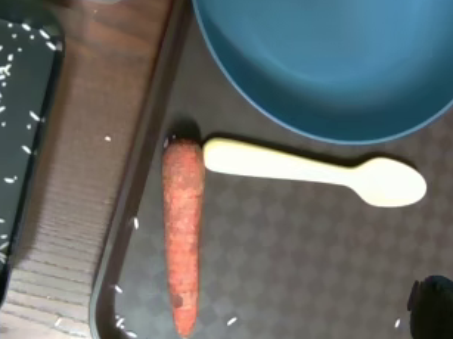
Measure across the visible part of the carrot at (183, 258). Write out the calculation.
Physical span ≈ 12.8 cm
Edge pixels: (183, 140), (183, 338)
Span in the image = 338 - 140 = 198 px
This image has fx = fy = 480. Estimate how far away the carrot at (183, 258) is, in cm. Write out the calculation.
Depth = focal length · physical span / span in the image = 480 · 12.8 / 198 = 31.0 cm
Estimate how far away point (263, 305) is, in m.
0.329
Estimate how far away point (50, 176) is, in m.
0.303
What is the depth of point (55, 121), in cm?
30.3
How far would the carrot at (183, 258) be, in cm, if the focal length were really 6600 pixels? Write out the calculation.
Depth = focal length · physical span / span in the image = 6600 · 12.8 / 198 = 426.7 cm
